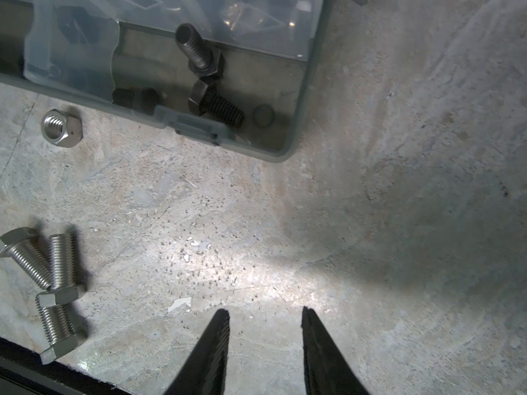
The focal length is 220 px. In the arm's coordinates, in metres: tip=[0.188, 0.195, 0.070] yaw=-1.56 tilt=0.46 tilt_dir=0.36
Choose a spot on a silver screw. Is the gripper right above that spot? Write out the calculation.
Silver screw: at (14, 244)
Where the gripper would land: (276, 266)
Offset right in the image ≈ -0.203 m
Offset up in the image ≈ 0.013 m
Image right, in the arm's axes = (cos(yaw), sin(yaw)) = (cos(-1.56), sin(-1.56)) = (0.011, -1.000)
Image up, in the arm's axes = (-sin(yaw), cos(yaw)) = (1.000, 0.011)
Move = offset right * image right + offset up * image up = -0.203 * (0.011, -1.000) + 0.013 * (1.000, 0.011) = (0.011, 0.203) m
Goal = tip + move = (0.188, 0.195) + (0.011, 0.203) = (0.199, 0.398) m
Distance to move = sqrt(0.011^2 + 0.203^2) = 0.203 m
Lined up (within 0.02 m)? 0.203 >= 0.02, so no
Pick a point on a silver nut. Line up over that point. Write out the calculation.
Silver nut: at (62, 130)
Where the gripper would land: (276, 266)
Offset right in the image ≈ -0.163 m
Offset up in the image ≈ 0.095 m
Image right, in the arm's axes = (cos(yaw), sin(yaw)) = (cos(-1.56), sin(-1.56)) = (0.011, -1.000)
Image up, in the arm's axes = (-sin(yaw), cos(yaw)) = (1.000, 0.011)
Move = offset right * image right + offset up * image up = -0.163 * (0.011, -1.000) + 0.095 * (1.000, 0.011) = (0.093, 0.164) m
Goal = tip + move = (0.188, 0.195) + (0.093, 0.164) = (0.281, 0.359) m
Distance to move = sqrt(0.093^2 + 0.164^2) = 0.189 m
Lined up already (within 0.02 m)? 0.189 >= 0.02, so no
